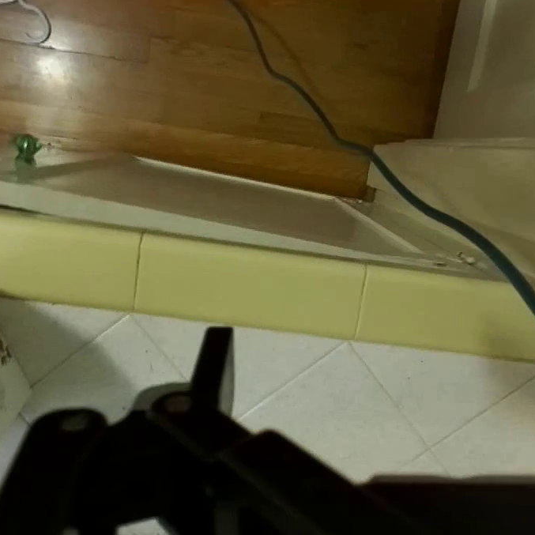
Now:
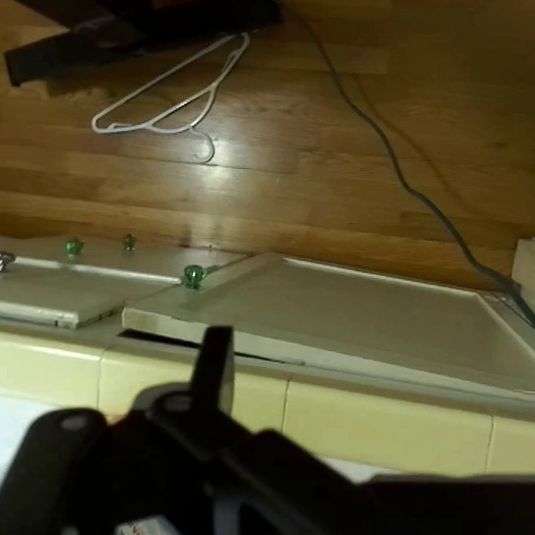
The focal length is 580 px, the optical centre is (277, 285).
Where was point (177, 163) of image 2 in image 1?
[5, 42]
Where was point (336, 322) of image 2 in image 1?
[195, 199]
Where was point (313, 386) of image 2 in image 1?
[171, 239]
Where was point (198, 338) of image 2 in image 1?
[31, 204]
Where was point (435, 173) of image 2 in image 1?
[295, 72]
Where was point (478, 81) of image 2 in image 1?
out of view
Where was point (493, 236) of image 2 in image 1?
[351, 141]
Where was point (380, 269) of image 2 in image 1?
[239, 173]
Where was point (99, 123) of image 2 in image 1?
out of view
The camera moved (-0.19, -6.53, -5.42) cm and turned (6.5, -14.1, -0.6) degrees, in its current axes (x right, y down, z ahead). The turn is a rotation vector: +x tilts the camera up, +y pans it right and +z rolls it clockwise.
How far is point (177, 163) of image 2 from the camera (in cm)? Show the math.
In image 1: (5, 42)
Lens distortion: small
Corrected for the turn = (5, 42) rotated by (-6.5, 14.1, 0.6) degrees = (173, 130)
Shift in y = 130 − 163 = -33 px
Pixels from centre = 130 − 285 = -155 px
Depth = (focal length × move down − pixels from centre × move ahead) ÷ shift = (580 × (-6.53) − (-155) × (-5.42)) ÷ (-33) = (-3787.4 − 840.1) ÷ (-33) = -4627.5 ÷ (-33) = 140.2 cm
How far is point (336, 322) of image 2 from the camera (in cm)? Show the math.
In image 1: (195, 199)
Lens distortion: small
Corrected for the turn = (195, 199) rotated by (-6.5, 14.1, 0.6) degrees = (339, 266)
Shift in y = 266 − 322 = -56 px
Pixels from centre = 266 − 285 = -19 px
Depth = (focal length × move down − pixels from centre × move ahead) ÷ shift = (580 × (-6.53) − (-19) × (-5.42)) ÷ (-56) = (-3787.4 − 102.98) ÷ (-56) = -3890.38 ÷ (-56) = 69.5 cm
